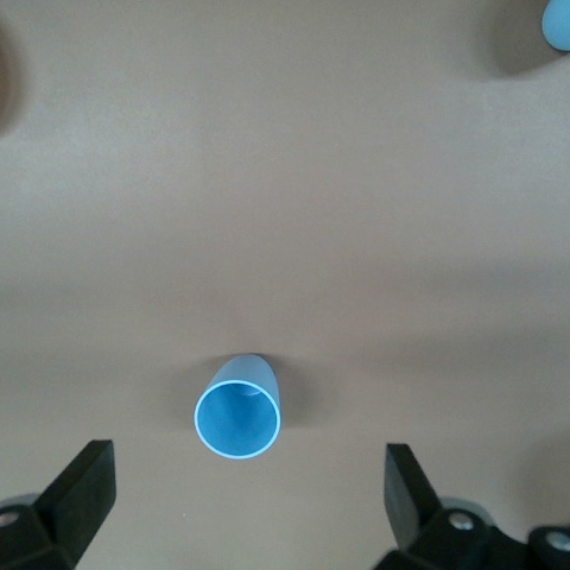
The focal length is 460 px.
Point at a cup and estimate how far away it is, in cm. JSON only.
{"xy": [238, 410], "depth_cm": 49.4}
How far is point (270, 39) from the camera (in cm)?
44.6
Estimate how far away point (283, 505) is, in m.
0.557
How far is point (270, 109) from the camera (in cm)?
46.0
